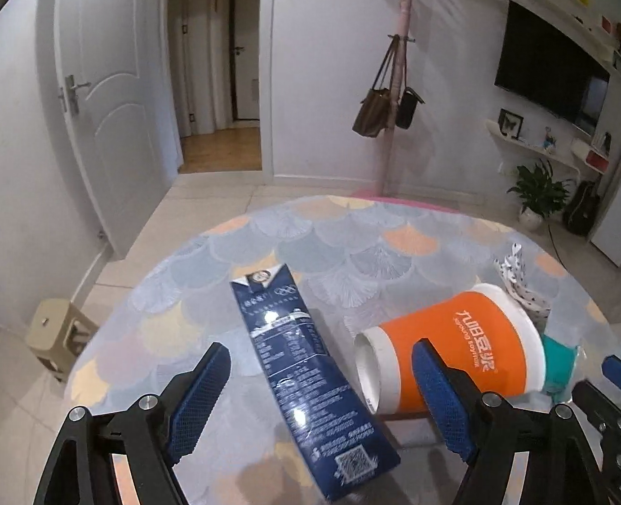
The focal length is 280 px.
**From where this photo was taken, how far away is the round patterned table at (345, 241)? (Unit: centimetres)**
27 cm

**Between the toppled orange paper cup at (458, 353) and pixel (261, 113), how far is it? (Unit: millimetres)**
1686 mm

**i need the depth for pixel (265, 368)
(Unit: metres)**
0.13 m

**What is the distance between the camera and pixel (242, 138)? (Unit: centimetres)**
258 cm

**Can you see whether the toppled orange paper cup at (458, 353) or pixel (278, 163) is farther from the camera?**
pixel (278, 163)

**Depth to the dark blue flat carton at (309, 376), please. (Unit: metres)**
0.12 m

